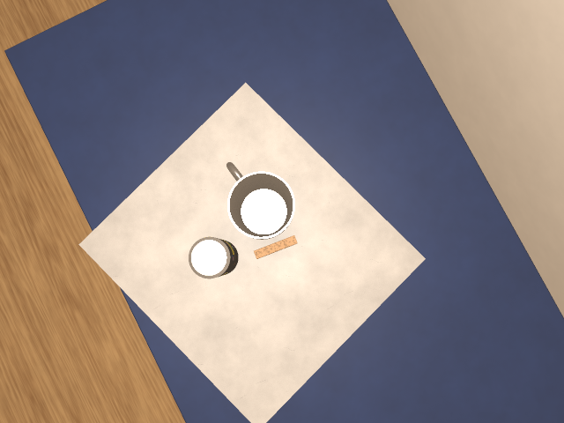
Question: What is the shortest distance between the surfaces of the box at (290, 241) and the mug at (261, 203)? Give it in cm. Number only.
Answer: 0.9

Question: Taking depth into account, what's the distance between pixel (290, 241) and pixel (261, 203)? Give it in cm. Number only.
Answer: 7.7

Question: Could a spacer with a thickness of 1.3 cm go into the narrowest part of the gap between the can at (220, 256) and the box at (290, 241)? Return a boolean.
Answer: True

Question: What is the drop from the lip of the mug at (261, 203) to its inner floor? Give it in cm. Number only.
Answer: 10.2

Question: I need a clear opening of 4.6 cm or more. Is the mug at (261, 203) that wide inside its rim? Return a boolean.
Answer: True

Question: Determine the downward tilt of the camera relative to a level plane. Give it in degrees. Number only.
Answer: 85

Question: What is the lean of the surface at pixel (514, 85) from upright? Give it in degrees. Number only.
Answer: 0

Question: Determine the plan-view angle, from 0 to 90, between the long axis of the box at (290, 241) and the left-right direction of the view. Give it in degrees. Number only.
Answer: 21

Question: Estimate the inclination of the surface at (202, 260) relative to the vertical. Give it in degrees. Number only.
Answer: 90

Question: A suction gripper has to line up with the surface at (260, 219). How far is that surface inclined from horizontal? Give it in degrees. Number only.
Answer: 0

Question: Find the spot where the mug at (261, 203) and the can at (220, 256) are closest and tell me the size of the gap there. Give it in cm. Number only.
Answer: 2.3

